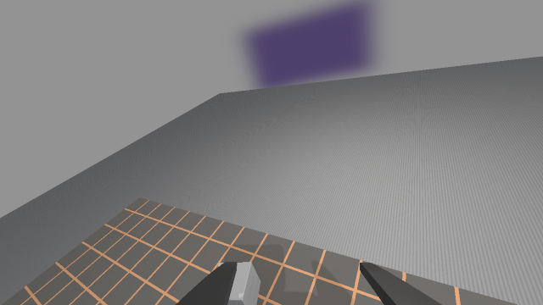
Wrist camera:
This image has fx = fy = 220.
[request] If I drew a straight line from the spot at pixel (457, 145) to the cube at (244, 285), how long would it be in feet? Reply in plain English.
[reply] Around 7.6 ft, point to point.
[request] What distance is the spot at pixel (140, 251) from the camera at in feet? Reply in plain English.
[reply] Approximately 1.6 ft.
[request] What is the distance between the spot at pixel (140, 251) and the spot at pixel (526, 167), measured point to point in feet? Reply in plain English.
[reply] roughly 7.6 ft
